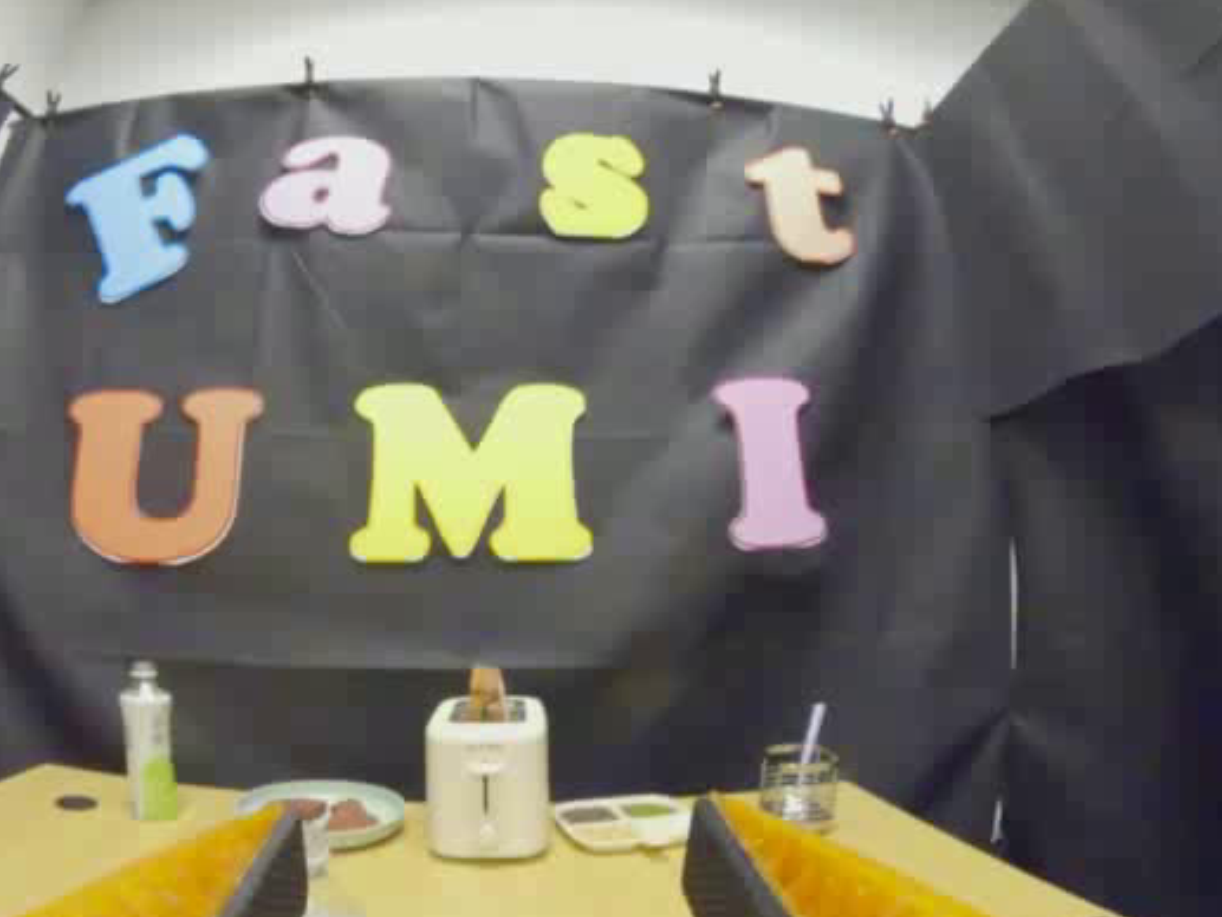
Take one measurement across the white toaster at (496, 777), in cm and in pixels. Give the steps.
Actual size ≈ 11.8 cm
Endpoints: (425, 779), (546, 776)
Size in pixels = √((546 − 425)² + (779 − 776)²) = 121 px
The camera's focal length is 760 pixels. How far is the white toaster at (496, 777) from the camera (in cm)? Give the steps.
Depth = focal length × actual size / size in pixels = 760 × 11.8 / 121 = 74.1 cm
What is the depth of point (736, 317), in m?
1.132
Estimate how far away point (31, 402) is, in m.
1.030
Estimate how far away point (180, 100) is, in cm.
116.0
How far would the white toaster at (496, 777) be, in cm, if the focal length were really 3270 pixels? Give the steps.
Depth = focal length × actual size / size in pixels = 3270 × 11.8 / 121 = 318.9 cm
